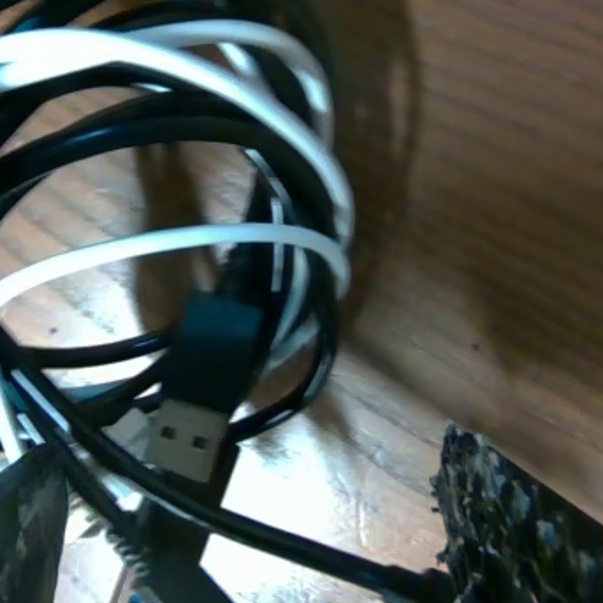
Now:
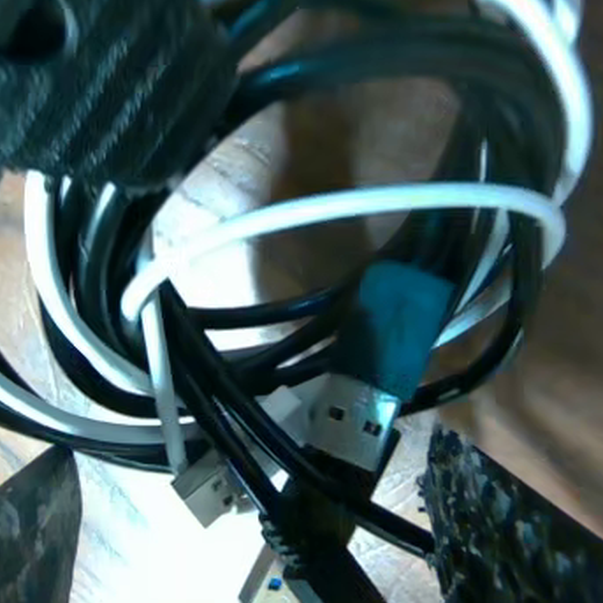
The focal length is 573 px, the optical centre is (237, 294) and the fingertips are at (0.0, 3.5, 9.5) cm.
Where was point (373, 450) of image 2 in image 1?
[205, 463]
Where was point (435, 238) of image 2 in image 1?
[247, 272]
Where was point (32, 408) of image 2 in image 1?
out of view
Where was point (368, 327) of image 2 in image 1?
[189, 354]
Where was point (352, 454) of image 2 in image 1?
[186, 468]
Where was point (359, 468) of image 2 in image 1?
[192, 480]
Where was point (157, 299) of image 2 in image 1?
out of view
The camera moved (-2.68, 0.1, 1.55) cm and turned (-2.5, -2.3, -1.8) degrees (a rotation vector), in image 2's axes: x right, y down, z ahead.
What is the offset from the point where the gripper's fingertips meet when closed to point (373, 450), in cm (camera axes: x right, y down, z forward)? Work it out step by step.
Same point in image 1: (205, 463)
Lens distortion: small
With the camera's turn undone = (205, 463) rotated by (2.5, 2.3, 1.8) degrees = (223, 435)
Disparity in x = 223 − 373 = -150 px
Pixels from centre = 223 − 237 = -14 px
Depth = (focal length × move right − pixels from centre × move ahead) ÷ disparity = (573 × (-2.68) − (-14) × 1.55) ÷ (-150) = (-1535.64 − (-21.7)) ÷ (-150) = -1513.94 ÷ (-150) = 10.1 cm
Right of the camera = (x − centre x) × depth ÷ focal length = (373 − 237) × 10.1 ÷ 573 = 2.4 cm
Down from the camera = (y − centre y) × depth ÷ focal length = (450 − 294) × 10.1 ÷ 573 = 2.7 cm
From the fingertips = (right, down, depth) − fingertips = (2.4, 2.7, 10.1) − (0.0, 3.5, 9.5) = (2.4, -0.8, 0.6) cm
If I closed now, would that point be between the fingertips? maybe
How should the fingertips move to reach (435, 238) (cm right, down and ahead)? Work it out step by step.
Same point in image 1: (247, 272)
Lens distortion: small
With the camera's turn undone = (247, 272) rotated by (2.5, 2.3, 1.8) degrees = (271, 248)
Disparity in x = 271 − 435 = -164 px
Pixels from centre = 271 − 237 = 34 px
Depth = (focal length × move right − pixels from centre × move ahead) ÷ disparity = (573 × (-2.68) − 34 × 1.55) ÷ (-164) = (-1535.64 − 52.7) ÷ (-164) = -1588.34 ÷ (-164) = 9.7 cm
Right of the camera = (x − centre x) × depth ÷ focal length = (435 − 237) × 9.7 ÷ 573 = 3.4 cm
Down from the camera = (y − centre y) × depth ÷ focal length = (238 − 294) × 9.7 ÷ 573 = -0.9 cm
From the fingertips = (right, down, depth) − fingertips = (3.4, -0.9, 9.7) − (0.0, 3.5, 9.5) = (3.4, -4.4, 0.2) cm
If I closed now, would that point be between the fingertips? no
